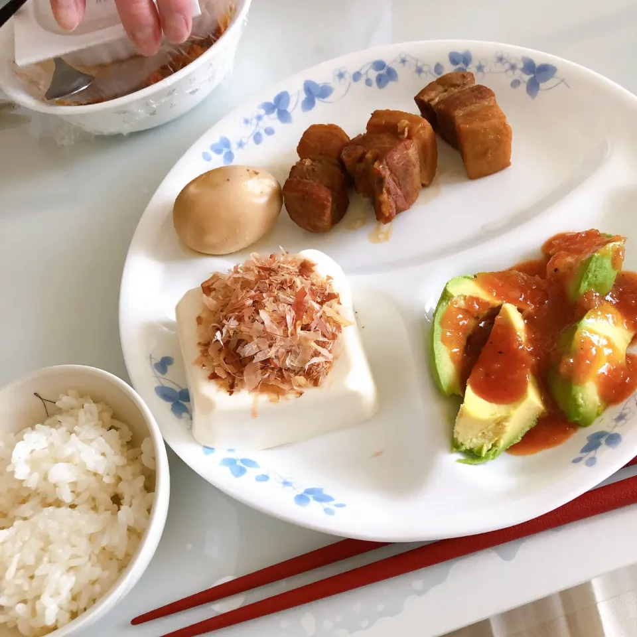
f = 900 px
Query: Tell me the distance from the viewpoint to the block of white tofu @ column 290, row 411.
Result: Looks like 0.410 meters.
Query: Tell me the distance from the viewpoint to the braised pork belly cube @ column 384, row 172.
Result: Looks like 0.458 meters.
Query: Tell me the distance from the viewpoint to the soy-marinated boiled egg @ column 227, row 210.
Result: Looks like 0.458 meters.
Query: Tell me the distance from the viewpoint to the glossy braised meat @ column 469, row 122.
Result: Looks like 0.468 meters.
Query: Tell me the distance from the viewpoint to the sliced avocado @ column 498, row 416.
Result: Looks like 0.397 meters.
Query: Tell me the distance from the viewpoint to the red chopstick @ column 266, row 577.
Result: Looks like 0.395 meters.
